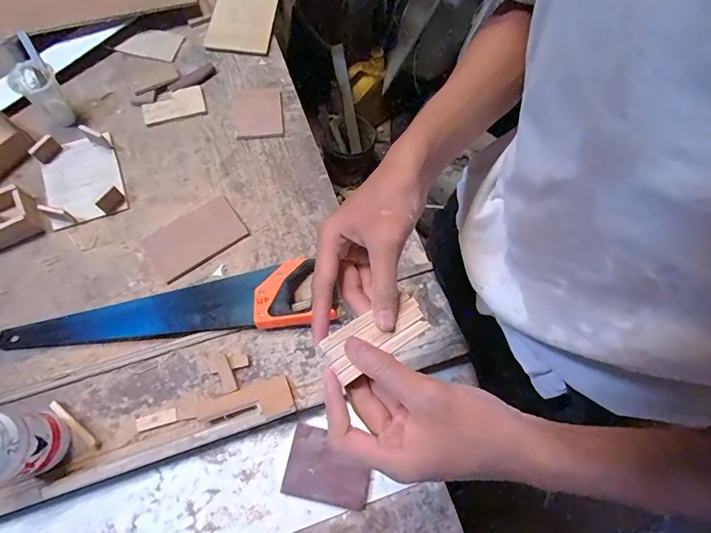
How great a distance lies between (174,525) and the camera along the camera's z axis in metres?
0.503

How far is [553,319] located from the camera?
1.139 ft

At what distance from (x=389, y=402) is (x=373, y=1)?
4.490ft

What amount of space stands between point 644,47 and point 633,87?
19 mm

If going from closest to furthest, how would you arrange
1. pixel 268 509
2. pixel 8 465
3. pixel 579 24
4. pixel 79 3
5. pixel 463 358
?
pixel 579 24 → pixel 8 465 → pixel 268 509 → pixel 463 358 → pixel 79 3

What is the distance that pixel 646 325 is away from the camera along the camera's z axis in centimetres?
26.1

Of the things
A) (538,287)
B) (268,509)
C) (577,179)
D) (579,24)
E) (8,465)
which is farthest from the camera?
(268,509)

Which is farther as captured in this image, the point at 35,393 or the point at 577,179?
the point at 35,393

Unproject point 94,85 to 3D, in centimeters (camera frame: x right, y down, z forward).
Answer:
(-50.6, -35.0, 74.2)

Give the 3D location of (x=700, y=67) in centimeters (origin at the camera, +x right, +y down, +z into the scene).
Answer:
(15.4, -8.9, 17.8)

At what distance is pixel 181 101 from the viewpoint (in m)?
0.737

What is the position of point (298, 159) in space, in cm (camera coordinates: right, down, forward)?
(-10.6, -19.8, 71.9)

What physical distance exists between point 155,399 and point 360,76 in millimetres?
1215

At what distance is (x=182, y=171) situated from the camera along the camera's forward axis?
2.274ft

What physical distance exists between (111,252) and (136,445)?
31.1 centimetres

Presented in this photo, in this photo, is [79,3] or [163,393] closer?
[163,393]

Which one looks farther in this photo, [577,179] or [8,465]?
[8,465]

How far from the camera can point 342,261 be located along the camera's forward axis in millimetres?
322

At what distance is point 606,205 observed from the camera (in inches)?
10.02

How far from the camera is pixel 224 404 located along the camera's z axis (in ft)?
1.762

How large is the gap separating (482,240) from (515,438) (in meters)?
0.230

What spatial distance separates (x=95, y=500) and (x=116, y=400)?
0.416 feet

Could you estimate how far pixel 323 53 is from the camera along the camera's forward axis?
4.006ft
